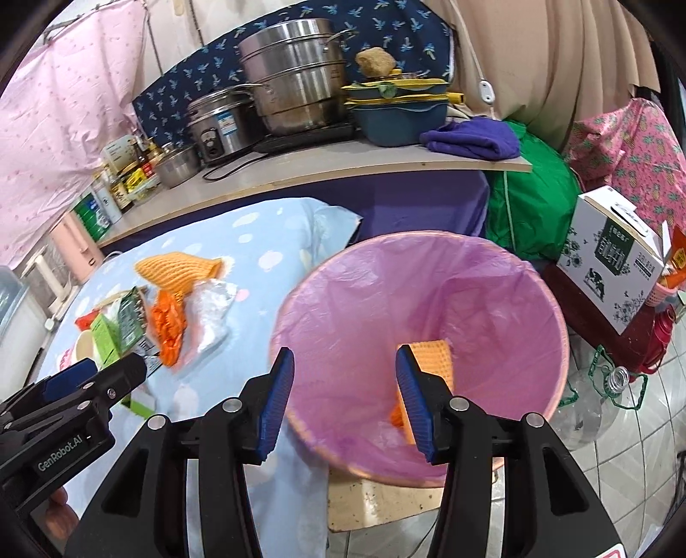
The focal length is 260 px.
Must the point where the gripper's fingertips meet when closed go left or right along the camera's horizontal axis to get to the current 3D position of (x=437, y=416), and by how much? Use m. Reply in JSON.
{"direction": "right", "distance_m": 0.028}

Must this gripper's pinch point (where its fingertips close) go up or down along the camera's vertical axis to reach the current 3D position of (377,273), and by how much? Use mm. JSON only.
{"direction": "up", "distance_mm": 53}

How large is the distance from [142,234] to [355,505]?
815 mm

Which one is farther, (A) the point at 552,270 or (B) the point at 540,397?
(A) the point at 552,270

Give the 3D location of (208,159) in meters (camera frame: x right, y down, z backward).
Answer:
(-0.461, -0.438, -0.736)

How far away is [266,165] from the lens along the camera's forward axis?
57.8cm

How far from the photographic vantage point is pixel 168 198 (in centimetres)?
66.3

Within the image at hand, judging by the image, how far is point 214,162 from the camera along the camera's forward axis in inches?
29.41

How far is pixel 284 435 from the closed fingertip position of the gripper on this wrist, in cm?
10.8

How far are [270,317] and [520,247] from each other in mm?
613

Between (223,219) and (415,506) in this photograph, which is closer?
(415,506)

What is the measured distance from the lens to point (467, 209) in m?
0.553

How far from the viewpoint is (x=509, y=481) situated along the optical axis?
0.174 ft

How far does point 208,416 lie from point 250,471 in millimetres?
141

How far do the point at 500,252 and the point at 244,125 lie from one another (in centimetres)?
84.6

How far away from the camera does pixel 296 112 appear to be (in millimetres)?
561

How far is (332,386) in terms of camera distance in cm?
25.8

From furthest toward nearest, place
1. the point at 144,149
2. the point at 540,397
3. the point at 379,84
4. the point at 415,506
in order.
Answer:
the point at 144,149 → the point at 379,84 → the point at 415,506 → the point at 540,397

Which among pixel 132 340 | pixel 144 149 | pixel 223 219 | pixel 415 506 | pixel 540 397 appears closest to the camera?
pixel 540 397

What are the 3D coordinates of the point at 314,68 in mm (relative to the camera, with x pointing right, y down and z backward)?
(-74, -528, -471)

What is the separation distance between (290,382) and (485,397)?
0.771 ft

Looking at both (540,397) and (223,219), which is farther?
(223,219)

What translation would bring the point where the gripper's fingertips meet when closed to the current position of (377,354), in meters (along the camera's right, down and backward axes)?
(0.039, 0.046, -0.196)

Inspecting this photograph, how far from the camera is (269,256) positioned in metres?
0.349

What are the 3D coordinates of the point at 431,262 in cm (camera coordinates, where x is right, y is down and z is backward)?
(9.7, -2.9, -28.8)

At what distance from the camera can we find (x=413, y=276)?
302 millimetres

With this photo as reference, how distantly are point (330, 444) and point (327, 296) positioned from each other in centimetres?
15.3
